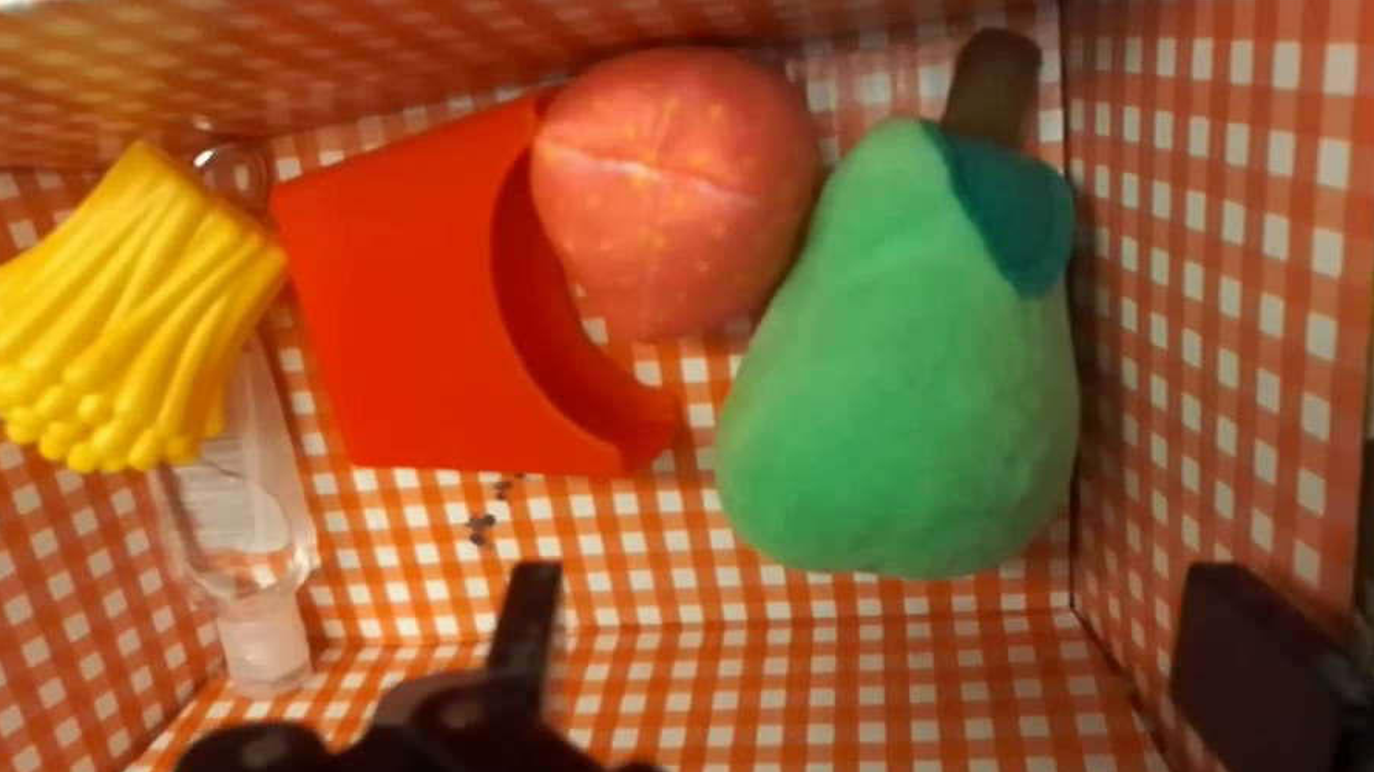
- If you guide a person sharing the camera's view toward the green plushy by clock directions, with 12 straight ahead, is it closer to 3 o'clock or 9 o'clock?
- 3 o'clock
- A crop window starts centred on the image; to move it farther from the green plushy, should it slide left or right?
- Left
